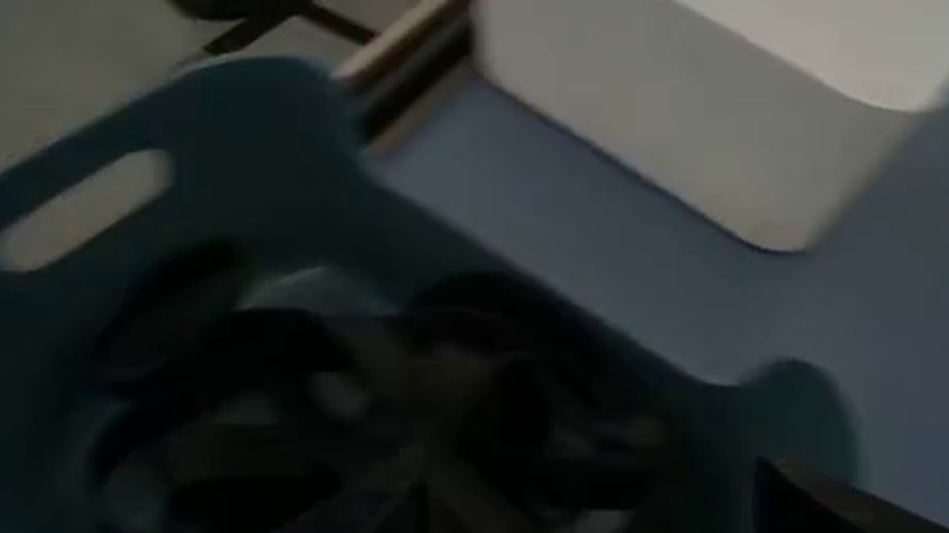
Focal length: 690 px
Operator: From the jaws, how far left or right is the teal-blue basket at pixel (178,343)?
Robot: The left-right offset of the teal-blue basket at pixel (178,343) with respect to the end effector is 119 millimetres to the left.
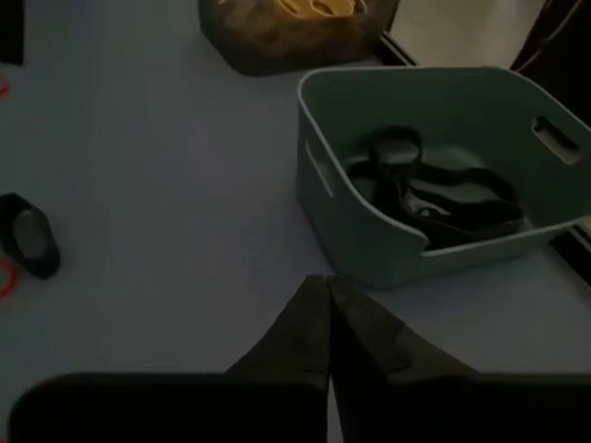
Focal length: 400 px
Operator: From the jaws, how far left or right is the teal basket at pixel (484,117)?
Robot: The left-right offset of the teal basket at pixel (484,117) with respect to the end effector is 155 millimetres to the right.
